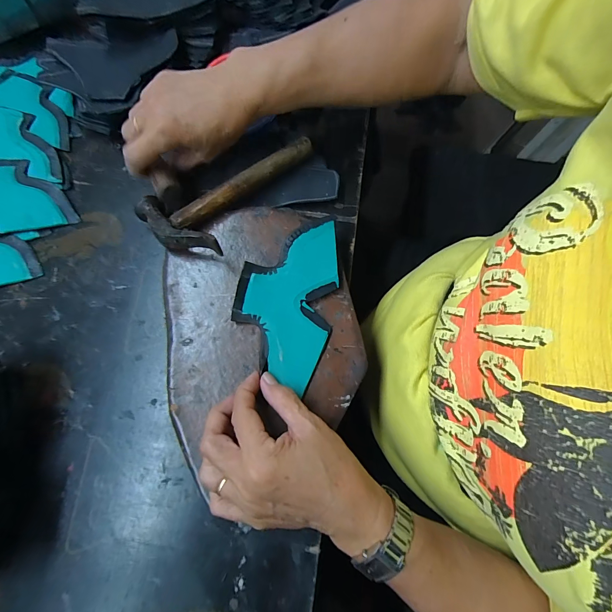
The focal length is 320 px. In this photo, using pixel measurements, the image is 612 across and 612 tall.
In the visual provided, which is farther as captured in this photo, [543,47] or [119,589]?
[119,589]

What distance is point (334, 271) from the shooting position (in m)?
0.301

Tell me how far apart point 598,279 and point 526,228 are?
58 mm

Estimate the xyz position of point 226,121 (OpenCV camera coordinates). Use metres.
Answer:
(-0.072, -0.168, 0.295)

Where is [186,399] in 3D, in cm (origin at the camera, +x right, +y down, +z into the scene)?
(-10.3, 8.2, 28.1)

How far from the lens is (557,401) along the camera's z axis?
0.165 m

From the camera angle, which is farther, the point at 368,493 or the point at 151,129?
the point at 151,129

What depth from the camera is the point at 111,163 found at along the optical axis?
0.378 m

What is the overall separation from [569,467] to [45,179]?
515mm

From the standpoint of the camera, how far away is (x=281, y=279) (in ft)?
0.996

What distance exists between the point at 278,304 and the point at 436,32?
25.8 centimetres

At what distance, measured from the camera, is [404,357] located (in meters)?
0.300

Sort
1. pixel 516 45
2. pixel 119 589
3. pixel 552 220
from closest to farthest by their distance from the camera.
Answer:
pixel 552 220 → pixel 516 45 → pixel 119 589

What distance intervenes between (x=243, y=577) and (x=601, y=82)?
42.7 centimetres

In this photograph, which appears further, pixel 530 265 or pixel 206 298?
pixel 206 298

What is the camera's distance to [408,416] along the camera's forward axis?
0.301 m

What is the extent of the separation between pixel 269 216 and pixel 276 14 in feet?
0.868

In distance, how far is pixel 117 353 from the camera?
0.313 metres

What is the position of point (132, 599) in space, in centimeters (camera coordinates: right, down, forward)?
(-13.8, 23.4, 25.8)

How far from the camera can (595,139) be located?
0.179 m

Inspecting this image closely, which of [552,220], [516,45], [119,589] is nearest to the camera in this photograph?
[552,220]

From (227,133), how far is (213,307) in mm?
164

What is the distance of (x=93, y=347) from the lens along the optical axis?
0.314m
